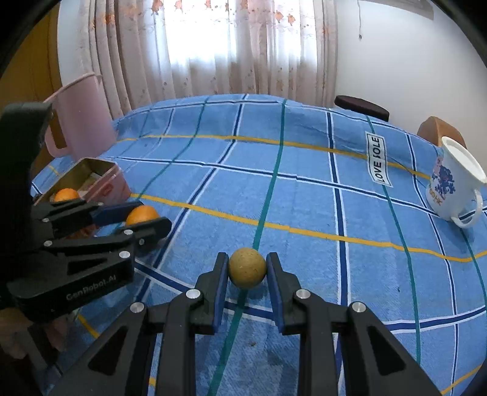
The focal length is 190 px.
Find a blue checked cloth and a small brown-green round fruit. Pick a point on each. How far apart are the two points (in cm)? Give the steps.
Blue checked cloth: pixel (201, 160), depth ≈ 25.6 cm
Small brown-green round fruit: pixel (247, 267), depth ≈ 10.8 cm
Offset across the image ≈ 12.3 cm
Depth offset = 25.6 - 10.8 = 14.8 cm
Total distance = √(offset across the image² + depth offset²) = √(12.3² + 14.8²) = 19.2 cm
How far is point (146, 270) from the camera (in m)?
0.14
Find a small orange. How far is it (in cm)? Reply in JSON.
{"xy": [142, 213], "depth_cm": 15.0}
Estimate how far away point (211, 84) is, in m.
1.00
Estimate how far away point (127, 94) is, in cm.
71.1
